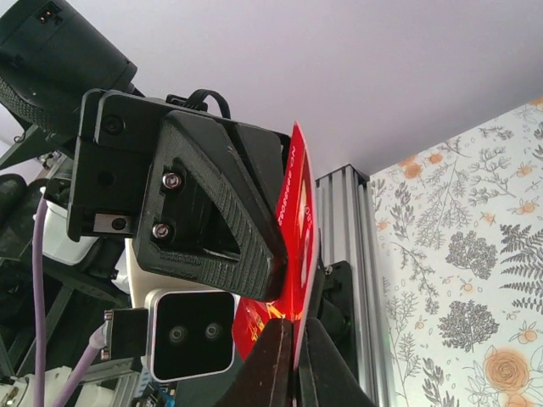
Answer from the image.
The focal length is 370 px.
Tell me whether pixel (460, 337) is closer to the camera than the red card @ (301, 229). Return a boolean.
false
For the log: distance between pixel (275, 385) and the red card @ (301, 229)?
4.0 centimetres
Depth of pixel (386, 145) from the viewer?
64.3 centimetres
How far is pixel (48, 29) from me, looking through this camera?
18.7 centimetres
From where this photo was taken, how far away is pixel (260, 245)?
10.2 centimetres
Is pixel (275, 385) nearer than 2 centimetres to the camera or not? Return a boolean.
false
